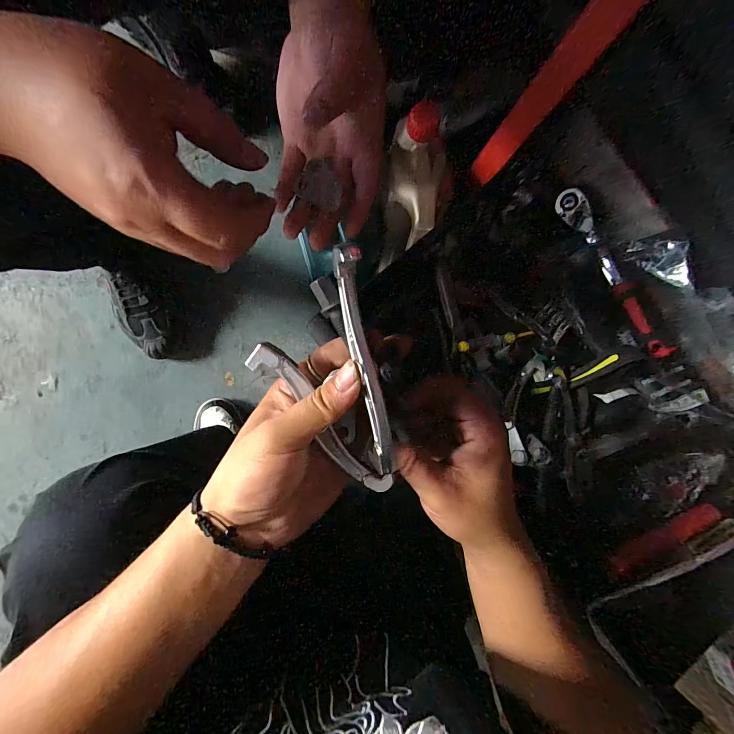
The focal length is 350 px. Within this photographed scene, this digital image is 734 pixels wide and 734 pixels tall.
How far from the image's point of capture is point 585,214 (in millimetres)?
477

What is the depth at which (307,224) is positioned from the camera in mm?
294

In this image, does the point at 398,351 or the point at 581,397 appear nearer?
the point at 398,351

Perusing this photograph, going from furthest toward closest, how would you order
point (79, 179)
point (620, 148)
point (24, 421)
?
point (24, 421), point (620, 148), point (79, 179)

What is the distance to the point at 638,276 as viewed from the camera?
48.2 cm

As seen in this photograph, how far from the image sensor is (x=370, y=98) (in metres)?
0.277

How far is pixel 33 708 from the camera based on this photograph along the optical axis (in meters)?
0.182

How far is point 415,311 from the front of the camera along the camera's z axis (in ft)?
1.638

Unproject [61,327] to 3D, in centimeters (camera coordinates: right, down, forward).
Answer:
(-59.3, -7.7, 68.8)

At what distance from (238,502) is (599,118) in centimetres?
57.9

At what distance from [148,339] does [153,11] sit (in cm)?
54.2

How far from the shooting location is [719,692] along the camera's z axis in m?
0.605

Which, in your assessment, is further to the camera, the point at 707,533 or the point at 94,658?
the point at 707,533

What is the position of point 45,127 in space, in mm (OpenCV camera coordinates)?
(-149, -111, 165)

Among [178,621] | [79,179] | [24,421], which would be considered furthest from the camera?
[24,421]

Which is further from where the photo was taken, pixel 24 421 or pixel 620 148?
pixel 24 421

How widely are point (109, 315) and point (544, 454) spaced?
78.8cm

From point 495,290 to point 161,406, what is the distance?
66.3 cm

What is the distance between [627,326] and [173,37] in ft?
2.846

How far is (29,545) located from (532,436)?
0.493 m

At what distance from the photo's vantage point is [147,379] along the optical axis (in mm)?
713

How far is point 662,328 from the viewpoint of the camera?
49.0 cm

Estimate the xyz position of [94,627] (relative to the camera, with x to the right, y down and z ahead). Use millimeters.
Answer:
(-152, 145, 198)
